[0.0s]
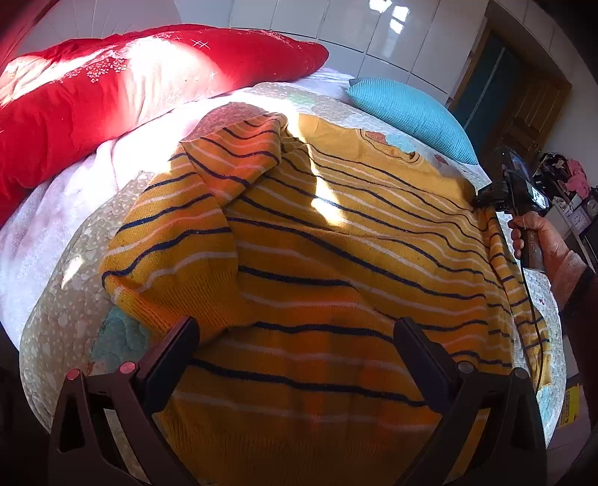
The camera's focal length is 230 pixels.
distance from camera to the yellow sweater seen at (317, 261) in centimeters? 17.8
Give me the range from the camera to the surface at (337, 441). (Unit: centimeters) 10.1
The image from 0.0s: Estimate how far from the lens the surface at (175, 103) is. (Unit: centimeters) 31.0
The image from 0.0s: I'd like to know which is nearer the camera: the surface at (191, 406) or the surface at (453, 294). surface at (191, 406)
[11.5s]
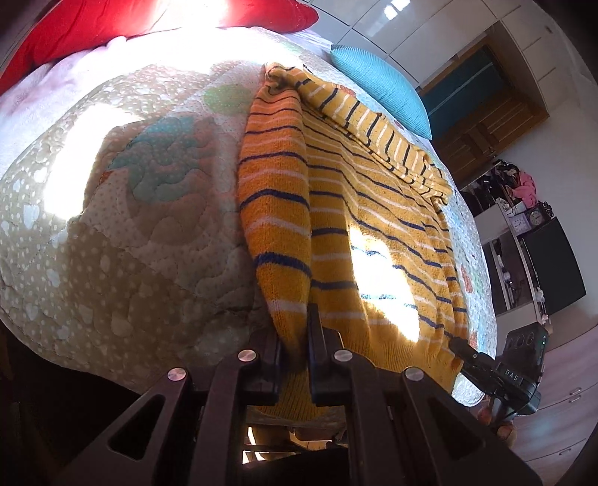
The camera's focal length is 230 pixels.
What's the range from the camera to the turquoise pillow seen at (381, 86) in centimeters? 52.9
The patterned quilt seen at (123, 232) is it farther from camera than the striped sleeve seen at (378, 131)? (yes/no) no
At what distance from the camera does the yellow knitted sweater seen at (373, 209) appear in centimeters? 23.5
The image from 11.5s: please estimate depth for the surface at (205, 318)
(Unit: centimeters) 11.5
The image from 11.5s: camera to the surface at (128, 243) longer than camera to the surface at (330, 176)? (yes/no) no
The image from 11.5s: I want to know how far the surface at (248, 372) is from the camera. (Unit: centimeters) 7.0
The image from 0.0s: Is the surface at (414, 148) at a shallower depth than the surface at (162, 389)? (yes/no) no
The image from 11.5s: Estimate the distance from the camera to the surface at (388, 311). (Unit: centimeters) 16.9
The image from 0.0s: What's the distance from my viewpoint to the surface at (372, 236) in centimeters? 22.3
